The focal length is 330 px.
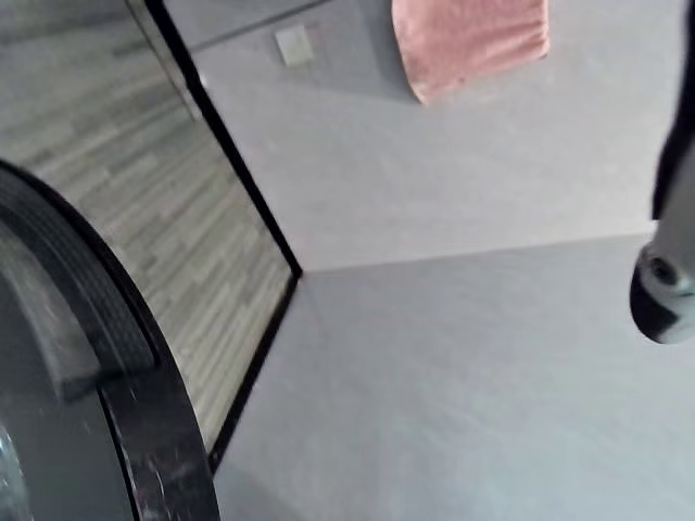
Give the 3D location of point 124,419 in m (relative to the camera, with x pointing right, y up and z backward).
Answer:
(-0.059, -0.038, -0.083)

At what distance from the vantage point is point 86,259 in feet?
0.271

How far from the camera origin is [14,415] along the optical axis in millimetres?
102

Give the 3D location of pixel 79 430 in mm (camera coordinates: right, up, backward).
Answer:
(-76, -44, -90)

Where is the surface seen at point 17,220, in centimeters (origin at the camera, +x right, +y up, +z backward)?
(-8.8, 1.3, -8.5)

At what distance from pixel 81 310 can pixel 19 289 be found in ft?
0.058

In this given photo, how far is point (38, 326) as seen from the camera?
0.272 ft

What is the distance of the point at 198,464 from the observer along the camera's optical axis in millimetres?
91

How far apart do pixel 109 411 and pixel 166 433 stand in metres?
0.015

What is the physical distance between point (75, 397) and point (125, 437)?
0.063ft

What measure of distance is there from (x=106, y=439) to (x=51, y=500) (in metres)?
0.053

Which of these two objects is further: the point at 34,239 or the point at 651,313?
the point at 34,239

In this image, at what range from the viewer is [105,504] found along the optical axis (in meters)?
0.093

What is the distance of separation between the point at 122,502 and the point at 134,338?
47 mm

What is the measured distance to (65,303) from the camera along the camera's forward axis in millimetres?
83

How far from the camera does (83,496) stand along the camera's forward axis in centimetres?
9.9

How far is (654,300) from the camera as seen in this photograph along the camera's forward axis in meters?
0.059

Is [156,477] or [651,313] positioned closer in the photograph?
[651,313]

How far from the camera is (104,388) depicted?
83mm
